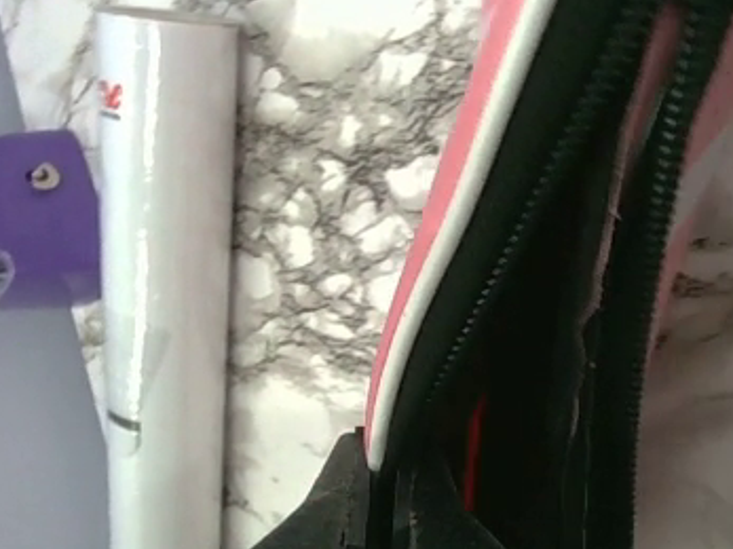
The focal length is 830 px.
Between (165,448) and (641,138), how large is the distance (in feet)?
1.287

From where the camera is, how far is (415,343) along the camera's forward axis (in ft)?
0.384

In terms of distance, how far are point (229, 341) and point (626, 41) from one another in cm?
39.8

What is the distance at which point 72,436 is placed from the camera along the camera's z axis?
665 millimetres

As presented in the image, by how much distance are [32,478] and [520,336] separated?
0.605 meters

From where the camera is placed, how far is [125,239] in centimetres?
42.3

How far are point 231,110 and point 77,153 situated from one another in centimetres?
20.0

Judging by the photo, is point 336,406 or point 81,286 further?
point 81,286

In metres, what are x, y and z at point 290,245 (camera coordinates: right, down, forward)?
(-0.037, -0.014, 0.424)

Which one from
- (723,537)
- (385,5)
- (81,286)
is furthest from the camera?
(81,286)

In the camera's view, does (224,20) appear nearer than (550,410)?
No

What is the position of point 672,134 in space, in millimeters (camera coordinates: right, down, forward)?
(42, -19, 113)

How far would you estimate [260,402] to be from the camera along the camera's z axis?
466 millimetres

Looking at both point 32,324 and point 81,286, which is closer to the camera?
point 81,286

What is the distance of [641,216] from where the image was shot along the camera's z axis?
0.387 ft

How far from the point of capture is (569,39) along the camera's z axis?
0.334 feet

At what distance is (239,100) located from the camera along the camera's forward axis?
1.437ft

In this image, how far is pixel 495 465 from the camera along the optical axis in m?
0.133

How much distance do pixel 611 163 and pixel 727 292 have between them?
16.7 cm

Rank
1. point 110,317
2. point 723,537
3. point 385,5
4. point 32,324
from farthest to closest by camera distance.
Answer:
1. point 32,324
2. point 110,317
3. point 385,5
4. point 723,537

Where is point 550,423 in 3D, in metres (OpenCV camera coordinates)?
(0.029, 0.024, 0.128)

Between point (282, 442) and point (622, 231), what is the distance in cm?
36.2

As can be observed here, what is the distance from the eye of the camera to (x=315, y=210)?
15.96 inches
